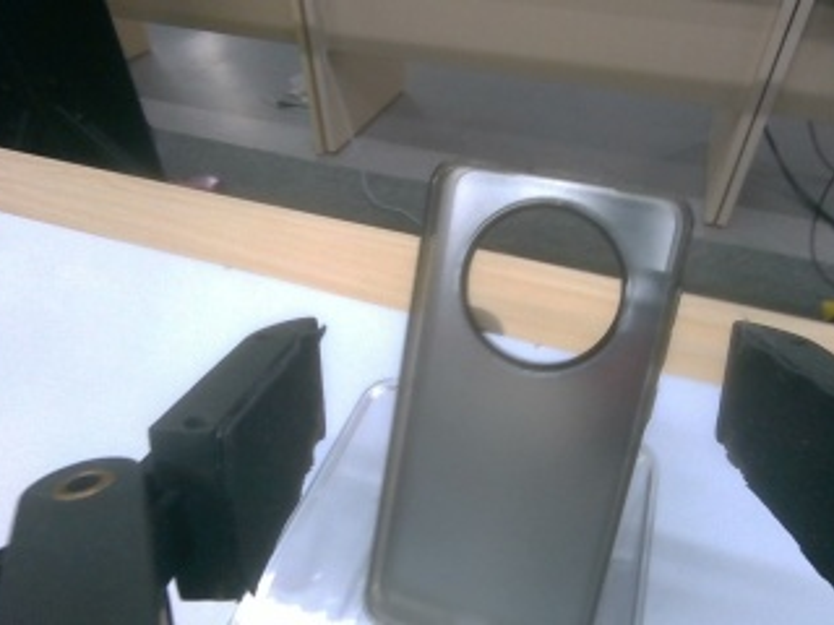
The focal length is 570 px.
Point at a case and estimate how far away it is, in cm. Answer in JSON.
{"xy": [525, 417], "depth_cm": 18.5}
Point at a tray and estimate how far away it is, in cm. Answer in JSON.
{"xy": [350, 519], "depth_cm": 24.1}
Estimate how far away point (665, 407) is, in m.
0.288
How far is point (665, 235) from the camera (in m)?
0.164
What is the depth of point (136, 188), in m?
0.465
